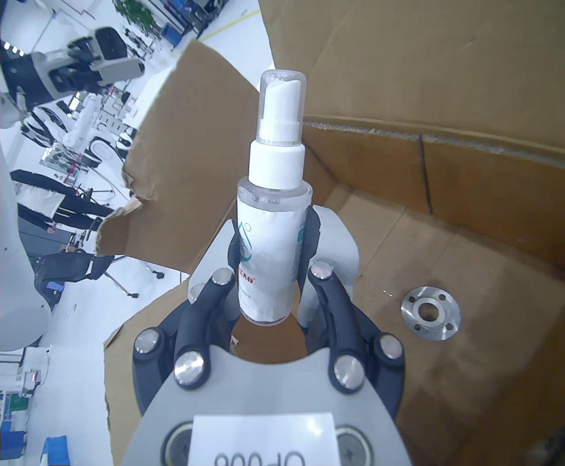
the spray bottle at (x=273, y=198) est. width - 4 cm
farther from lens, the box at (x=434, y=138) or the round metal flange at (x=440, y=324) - The round metal flange
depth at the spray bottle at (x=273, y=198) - 10 cm
